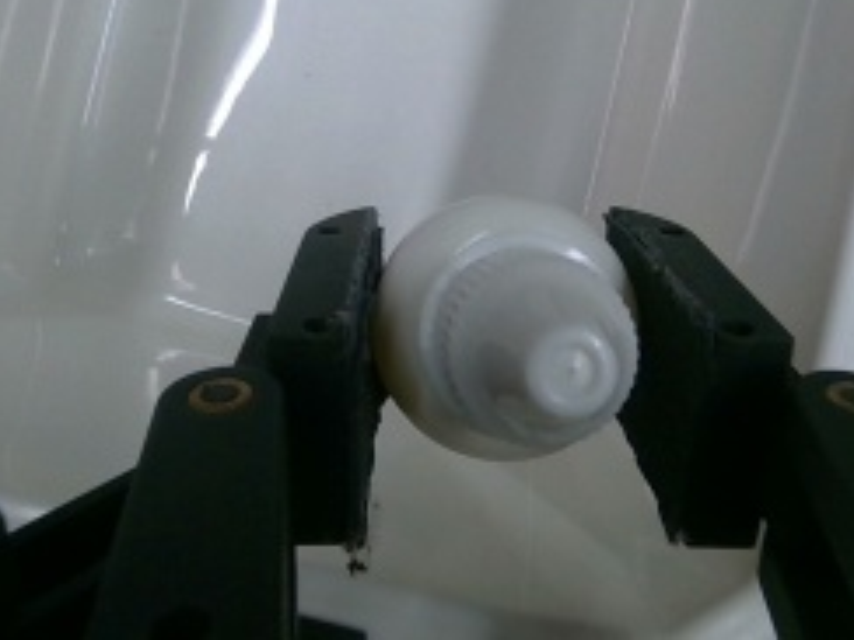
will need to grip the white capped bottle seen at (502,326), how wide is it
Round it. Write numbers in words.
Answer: three centimetres
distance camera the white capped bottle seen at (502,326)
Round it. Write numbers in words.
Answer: eight centimetres
